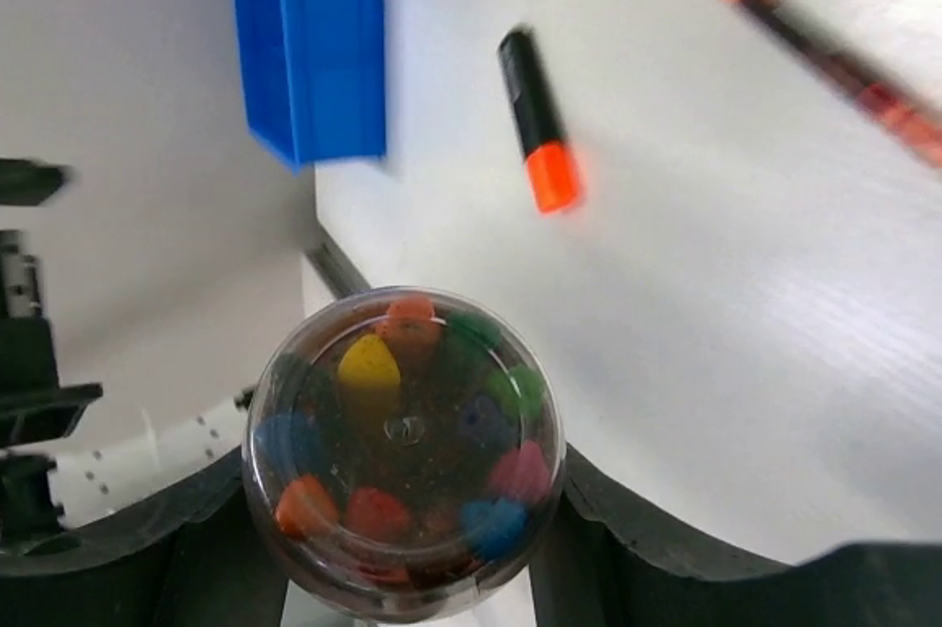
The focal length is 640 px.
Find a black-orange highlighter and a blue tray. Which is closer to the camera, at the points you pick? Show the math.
Black-orange highlighter: at (544, 146), depth ~ 35.5 cm
Blue tray: at (309, 15), depth ~ 50.1 cm
Comparison: 35.5 < 50.1
Closer: black-orange highlighter
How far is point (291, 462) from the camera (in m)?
0.094
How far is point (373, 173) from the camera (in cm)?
62.8
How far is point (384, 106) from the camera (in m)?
0.565
